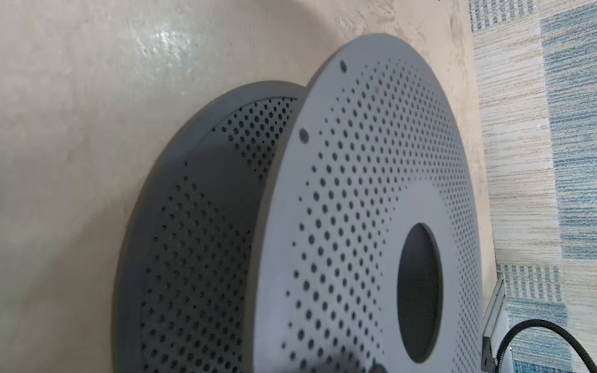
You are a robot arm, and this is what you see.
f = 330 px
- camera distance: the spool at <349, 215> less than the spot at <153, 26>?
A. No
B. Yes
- B. Yes
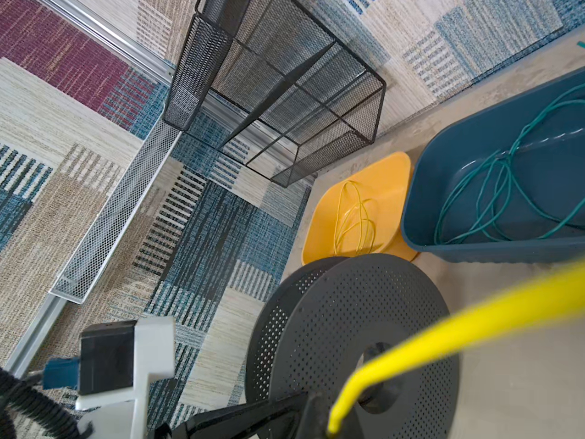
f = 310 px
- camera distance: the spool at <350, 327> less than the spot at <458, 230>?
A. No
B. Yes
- B. Yes
